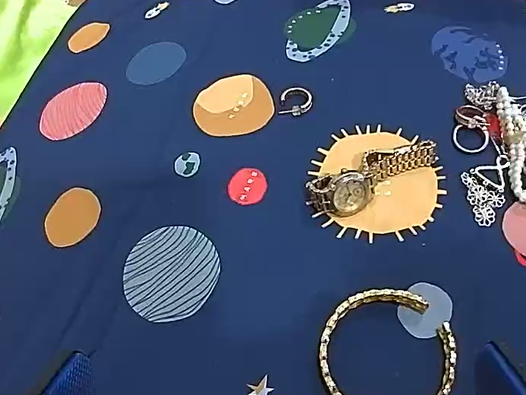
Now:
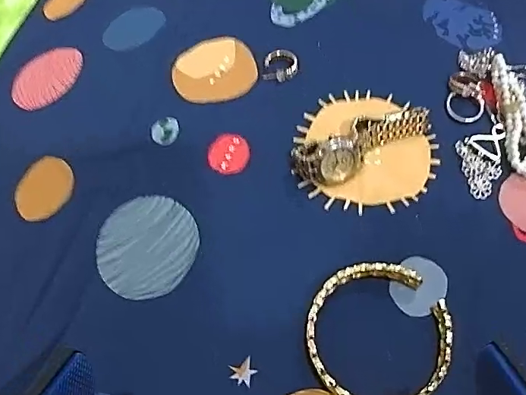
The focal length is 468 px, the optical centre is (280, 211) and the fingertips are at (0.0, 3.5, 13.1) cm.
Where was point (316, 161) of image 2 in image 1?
[329, 193]
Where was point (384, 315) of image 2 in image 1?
[392, 337]
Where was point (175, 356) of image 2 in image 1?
[196, 375]
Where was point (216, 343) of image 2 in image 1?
[234, 363]
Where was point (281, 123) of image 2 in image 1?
[296, 156]
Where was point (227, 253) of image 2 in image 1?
[245, 278]
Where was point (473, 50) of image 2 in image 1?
[479, 83]
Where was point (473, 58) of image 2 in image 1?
[479, 91]
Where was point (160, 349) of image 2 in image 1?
[182, 368]
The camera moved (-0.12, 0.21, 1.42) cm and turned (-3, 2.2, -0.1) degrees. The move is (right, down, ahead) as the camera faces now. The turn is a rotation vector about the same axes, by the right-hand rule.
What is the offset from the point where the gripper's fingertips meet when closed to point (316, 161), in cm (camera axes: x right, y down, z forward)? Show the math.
In image 1: (329, 193)
Lens distortion: small
Without the rotation = (329, 193) rotated by (3, -2.2, 0.1) degrees = (311, 169)
Parallax in y = 169 − 161 = 8 px, too small to triangulate
Estimated depth ≈ 20.1 cm
Right of the camera = (x − centre x) × depth ÷ focal length = (316 − 280) × 20.1 ÷ 468 = 1.5 cm
Down from the camera = (y − centre y) × depth ÷ focal length = (161 − 211) × 20.1 ÷ 468 = -2.1 cm
From the fingertips = (right, down, depth) − fingertips = (1.5, -2.1, 20.1) − (0.0, 3.5, 13.1) = (1.5, -5.6, 7.0) cm
Is that point where the fingertips would close? no
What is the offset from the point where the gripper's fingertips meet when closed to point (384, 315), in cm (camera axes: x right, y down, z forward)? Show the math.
In image 1: (392, 337)
Lens distortion: too large to triangulate
Estimated depth ≈ 18.0 cm
Right of the camera ≈ 4.1 cm
Down from the camera ≈ 4.2 cm
From the fingertips = (right, down, depth) − fingertips = (4.1, 4.2, 18.0) − (0.0, 3.5, 13.1) = (4.1, 0.7, 4.9) cm
Is that point where the fingertips would close? no
